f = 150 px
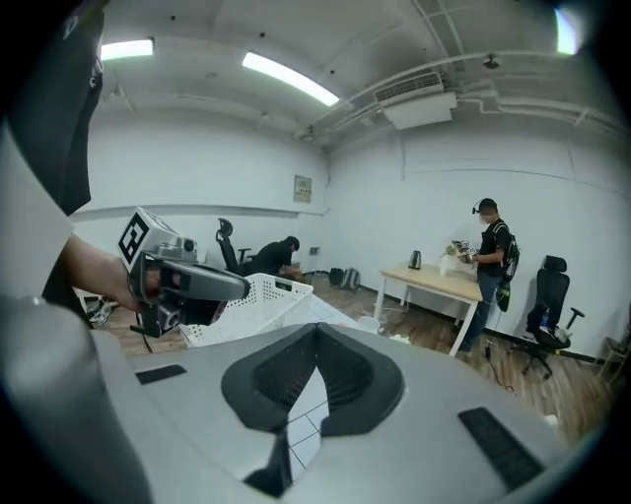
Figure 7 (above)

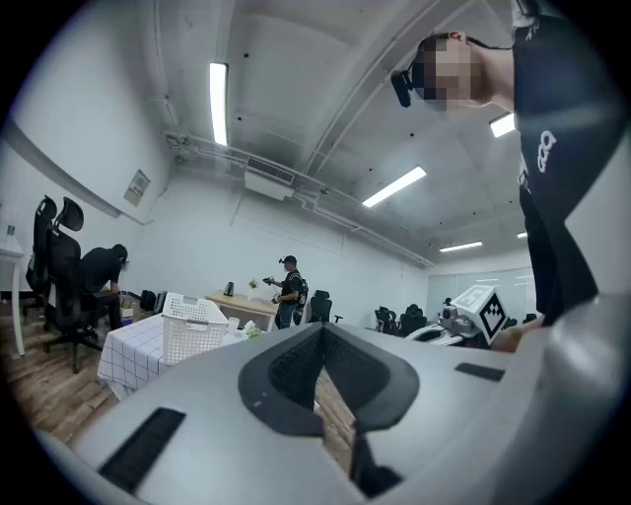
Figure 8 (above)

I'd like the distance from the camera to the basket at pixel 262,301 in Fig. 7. The basket at pixel 262,301 in Fig. 7 has a depth from the camera of 58cm.
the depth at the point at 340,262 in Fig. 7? The image puts the point at 340,262 in Fig. 7 at a depth of 330cm.
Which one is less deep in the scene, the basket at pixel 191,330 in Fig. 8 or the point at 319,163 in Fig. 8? Of the basket at pixel 191,330 in Fig. 8 and the point at 319,163 in Fig. 8, the one in front from the camera's view is the basket at pixel 191,330 in Fig. 8.
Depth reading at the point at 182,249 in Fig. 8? As far as I can tell, the point at 182,249 in Fig. 8 is 233cm from the camera.
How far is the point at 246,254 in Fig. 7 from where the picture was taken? The depth at the point at 246,254 in Fig. 7 is 263cm.
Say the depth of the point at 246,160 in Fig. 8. In camera coordinates, the point at 246,160 in Fig. 8 has a depth of 240cm.
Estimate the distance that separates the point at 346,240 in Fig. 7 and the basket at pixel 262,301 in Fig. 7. The point at 346,240 in Fig. 7 and the basket at pixel 262,301 in Fig. 7 are 274cm apart.
